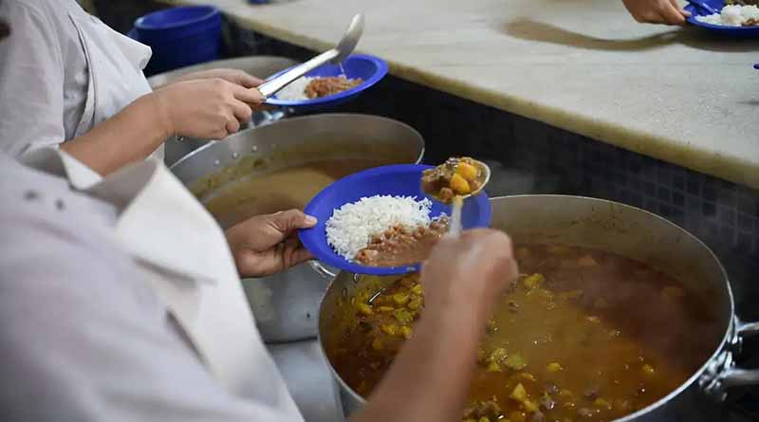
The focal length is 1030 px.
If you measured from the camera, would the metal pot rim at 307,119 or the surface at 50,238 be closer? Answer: the surface at 50,238
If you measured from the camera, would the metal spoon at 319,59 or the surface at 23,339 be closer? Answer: the surface at 23,339
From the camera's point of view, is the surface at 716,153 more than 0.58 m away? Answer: yes
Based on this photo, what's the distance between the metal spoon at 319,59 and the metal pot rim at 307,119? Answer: 0.11 m
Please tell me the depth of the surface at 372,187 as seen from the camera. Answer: 1.50 m
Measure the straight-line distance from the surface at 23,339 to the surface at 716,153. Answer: 0.89 m
